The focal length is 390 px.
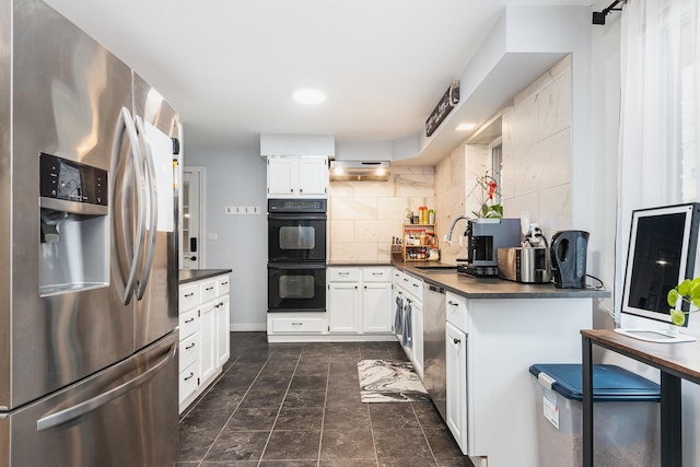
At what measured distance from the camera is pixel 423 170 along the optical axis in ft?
16.7

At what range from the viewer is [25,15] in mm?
954

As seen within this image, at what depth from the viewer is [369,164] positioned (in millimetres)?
4656

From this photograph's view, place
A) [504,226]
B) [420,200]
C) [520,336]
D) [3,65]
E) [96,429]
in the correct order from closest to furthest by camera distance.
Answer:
[3,65] → [96,429] → [520,336] → [504,226] → [420,200]

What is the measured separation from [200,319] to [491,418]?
6.69ft

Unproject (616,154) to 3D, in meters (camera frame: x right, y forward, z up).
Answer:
(1.30, 1.89, 0.39)

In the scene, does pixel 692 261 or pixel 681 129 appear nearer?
pixel 692 261

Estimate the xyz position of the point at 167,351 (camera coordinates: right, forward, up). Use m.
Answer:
(-0.77, 1.64, -0.50)

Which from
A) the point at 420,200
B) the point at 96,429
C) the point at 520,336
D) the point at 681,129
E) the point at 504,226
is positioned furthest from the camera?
the point at 420,200

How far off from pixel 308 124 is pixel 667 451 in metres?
3.61

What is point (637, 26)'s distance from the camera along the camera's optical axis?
1636mm

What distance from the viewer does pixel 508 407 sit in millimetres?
1819

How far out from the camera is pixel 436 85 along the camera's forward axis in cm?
305

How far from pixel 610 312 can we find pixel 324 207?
10.1 ft

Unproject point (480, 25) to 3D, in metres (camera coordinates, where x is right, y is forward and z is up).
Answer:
(0.74, 2.20, 1.18)

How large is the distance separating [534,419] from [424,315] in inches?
43.4

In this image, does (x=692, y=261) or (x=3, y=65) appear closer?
(x=3, y=65)

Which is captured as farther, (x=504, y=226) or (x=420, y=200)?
(x=420, y=200)

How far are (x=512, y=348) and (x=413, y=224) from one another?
3.18 m

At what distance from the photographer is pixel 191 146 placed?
16.2ft

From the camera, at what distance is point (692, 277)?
120 cm

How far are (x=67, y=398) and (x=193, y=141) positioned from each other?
4137 mm

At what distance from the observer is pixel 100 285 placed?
1195 mm
